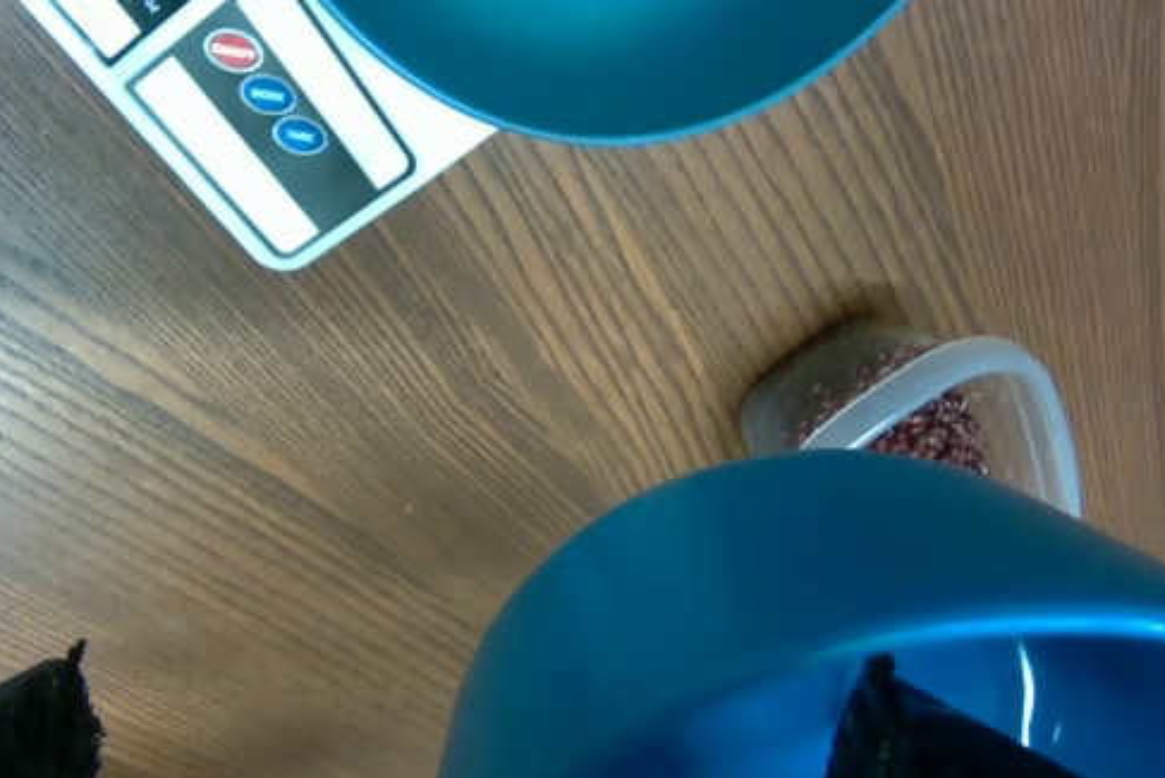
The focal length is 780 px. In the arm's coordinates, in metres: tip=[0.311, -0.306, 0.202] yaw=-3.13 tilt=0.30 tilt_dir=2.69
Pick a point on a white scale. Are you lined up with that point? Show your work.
White scale: pixel (295, 132)
Going straight down, the gripper lands at: (315, 215)
Gap right in the image ≈ -0.004 m
Gap up in the image ≈ 0.026 m
Image right, in the arm's axes = (cos(yaw), sin(yaw)) = (cos(-3.13), sin(-3.13)) = (-1.000, -0.012)
Image up, in the arm's axes = (-sin(yaw), cos(yaw)) = (0.012, -1.000)
Move = gap right × image right + gap up × image up = -0.004 × (-1.000, -0.012) + 0.026 × (0.012, -1.000) = (0.004, -0.026) m
Target = tip + move = (0.311, -0.306) + (0.004, -0.026) = (0.315, -0.332) m
Distance to move = √(0.004² + (-0.026)²) = 0.026 m
Lined up (within 0.02 m)? 0.026 ≥ 0.02, so no
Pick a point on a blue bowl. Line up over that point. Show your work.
Blue bowl: pixel (577, 70)
Going straight down, the gripper lands at: (315, 215)
Gap right in the image ≈ 0.062 m
Gap up in the image ≈ 0.050 m
Image right, in the arm's axes = (cos(yaw), sin(yaw)) = (cos(-3.13), sin(-3.13)) = (-1.000, -0.012)
Image up, in the arm's axes = (-sin(yaw), cos(yaw)) = (0.012, -1.000)
Move = gap right × image right + gap up × image up = 0.062 × (-1.000, -0.012) + 0.050 × (0.012, -1.000) = (-0.061, -0.051) m
Target = tip + move = (0.311, -0.306) + (-0.061, -0.051) = (0.250, -0.357) m
Distance to move = √((-0.061)² + (-0.051)²) = 0.080 m
Lined up before the move (within 0.02 m)? 0.080 ≥ 0.02, so no
